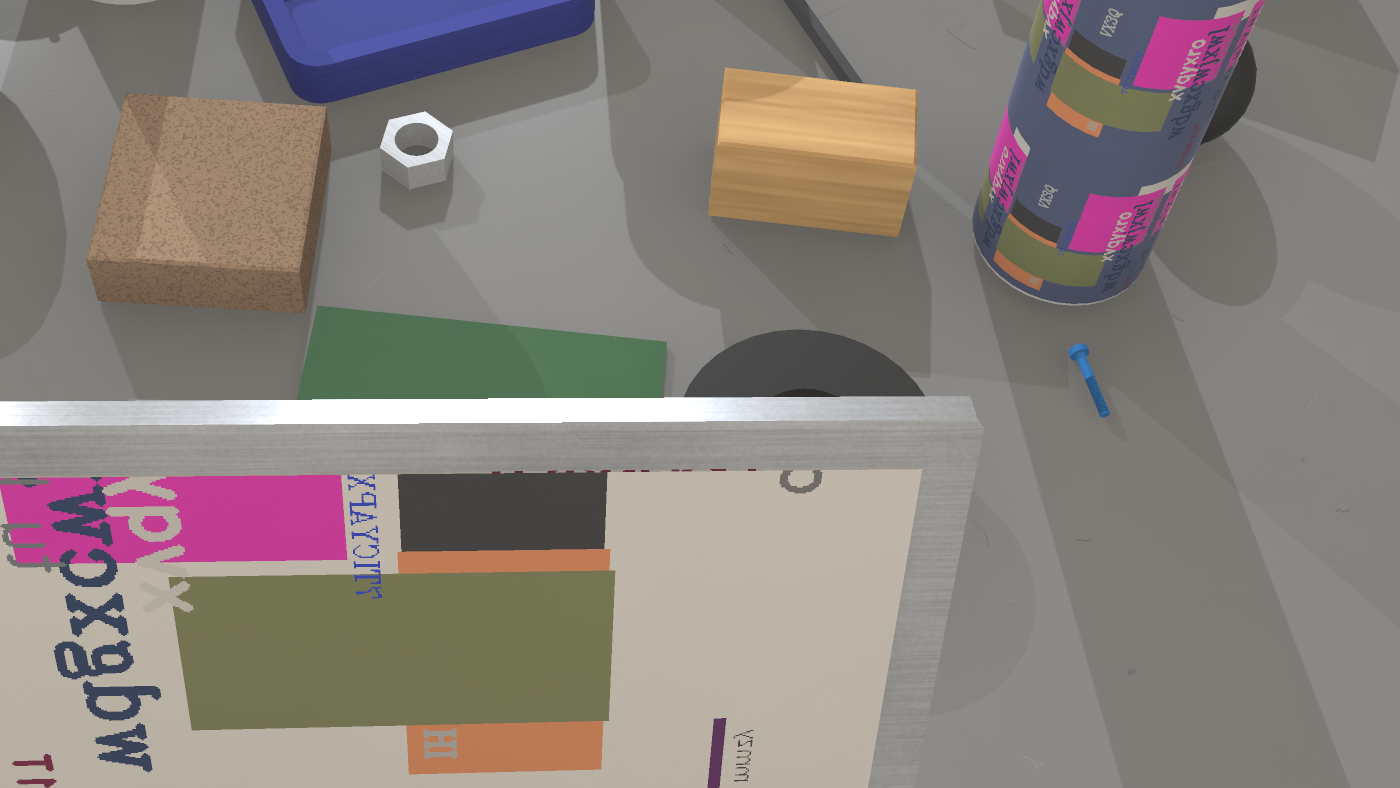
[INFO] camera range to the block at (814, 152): 542 millimetres
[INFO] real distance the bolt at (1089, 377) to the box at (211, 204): 251 millimetres
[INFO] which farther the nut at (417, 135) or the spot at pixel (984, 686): The nut at (417, 135)
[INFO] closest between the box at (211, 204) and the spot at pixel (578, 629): The spot at pixel (578, 629)
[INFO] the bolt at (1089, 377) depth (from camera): 543 millimetres
